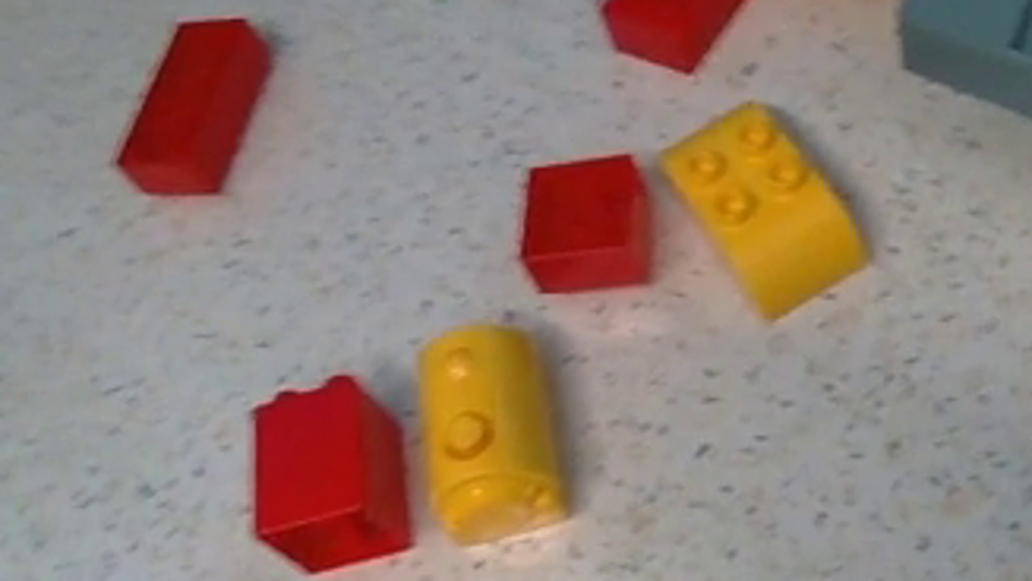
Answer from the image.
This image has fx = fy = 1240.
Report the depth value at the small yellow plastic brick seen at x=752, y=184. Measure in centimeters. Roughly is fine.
33 centimetres
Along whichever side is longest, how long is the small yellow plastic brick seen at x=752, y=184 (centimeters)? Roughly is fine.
6 centimetres
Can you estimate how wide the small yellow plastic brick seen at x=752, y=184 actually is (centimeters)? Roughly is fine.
3 centimetres
